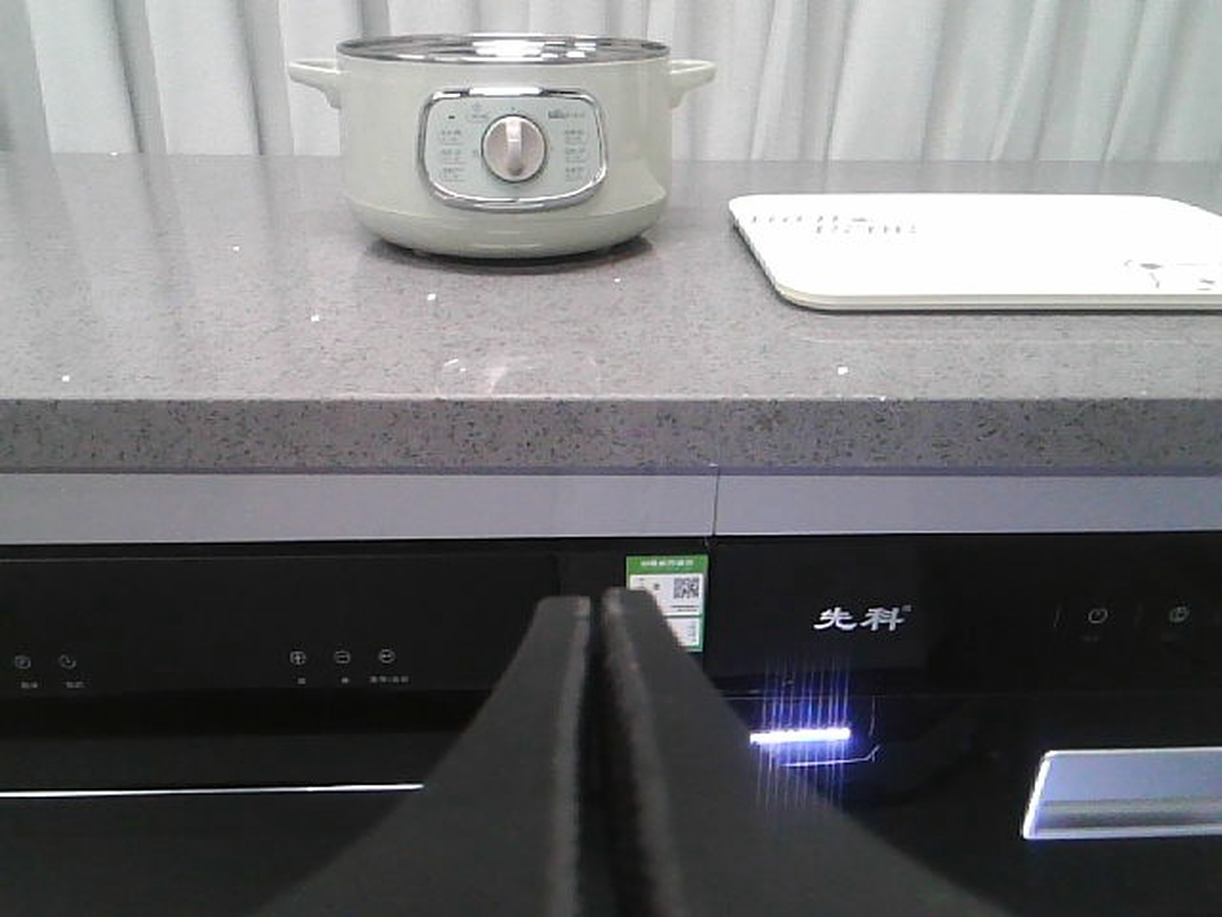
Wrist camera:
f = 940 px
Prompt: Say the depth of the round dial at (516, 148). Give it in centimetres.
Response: I'd say 58.5 cm.

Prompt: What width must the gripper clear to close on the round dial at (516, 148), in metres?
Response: Something like 0.038 m.

